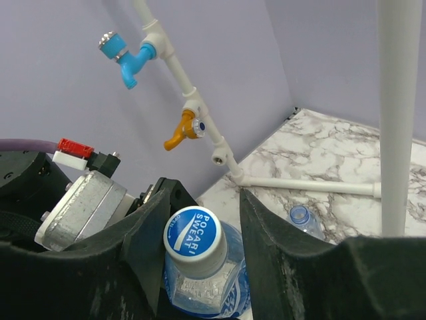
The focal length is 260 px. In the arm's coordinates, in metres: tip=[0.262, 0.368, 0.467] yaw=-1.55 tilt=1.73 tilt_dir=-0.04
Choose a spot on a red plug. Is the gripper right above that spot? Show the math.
Red plug: at (74, 148)
Where the gripper would land: (230, 236)
Gap right in the image ≈ -0.066 m
Gap up in the image ≈ 0.021 m
Image right, in the arm's axes = (cos(yaw), sin(yaw)) = (cos(-1.55), sin(-1.55)) = (0.021, -1.000)
Image up, in the arm's axes = (-sin(yaw), cos(yaw)) = (1.000, 0.021)
Move = gap right × image right + gap up × image up = -0.066 × (0.021, -1.000) + 0.021 × (1.000, 0.021) = (0.020, 0.066) m
Goal = tip + move = (0.262, 0.368) + (0.020, 0.066) = (0.282, 0.434) m
Distance to move = √(0.020² + 0.066²) = 0.069 m
Lined up (within 0.02 m)? 0.069 ≥ 0.02, so no
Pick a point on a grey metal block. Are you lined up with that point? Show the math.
Grey metal block: at (80, 207)
Where the gripper would land: (230, 236)
Gap right in the image ≈ -0.059 m
Gap up in the image ≈ -0.013 m (as if seen from straight overhead; perspective puts the point's pixel above the landing spot)
Image right, in the arm's axes = (cos(yaw), sin(yaw)) = (cos(-1.55), sin(-1.55)) = (0.021, -1.000)
Image up, in the arm's axes = (-sin(yaw), cos(yaw)) = (1.000, 0.021)
Move = gap right × image right + gap up × image up = -0.059 × (0.021, -1.000) + (-0.013) × (1.000, 0.021) = (-0.014, 0.059) m
Goal = tip + move = (0.262, 0.368) + (-0.014, 0.059) = (0.248, 0.427) m
Distance to move = √((-0.014)² + 0.059²) = 0.061 m
Lined up (within 0.02 m)? 0.061 ≥ 0.02, so no
